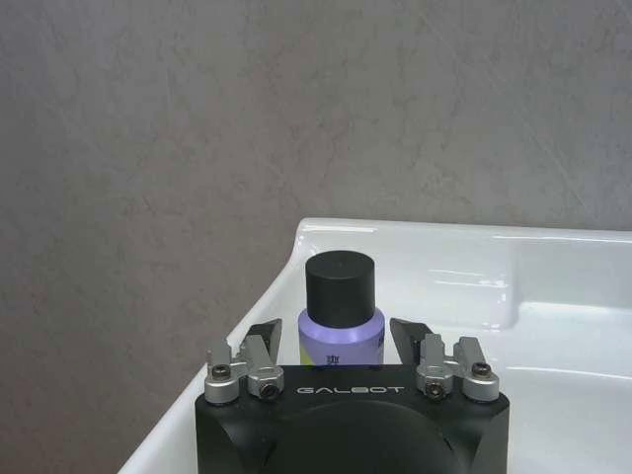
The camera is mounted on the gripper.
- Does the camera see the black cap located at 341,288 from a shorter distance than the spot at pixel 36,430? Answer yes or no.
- yes
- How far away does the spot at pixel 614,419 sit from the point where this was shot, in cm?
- Somewhere near 26.6 cm.
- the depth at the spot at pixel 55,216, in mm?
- Looks like 518 mm.
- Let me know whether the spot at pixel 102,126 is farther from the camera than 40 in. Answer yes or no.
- no
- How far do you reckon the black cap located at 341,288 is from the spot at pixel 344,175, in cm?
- approx 24.4 cm
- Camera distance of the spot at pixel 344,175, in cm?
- Estimated at 39.9 cm.
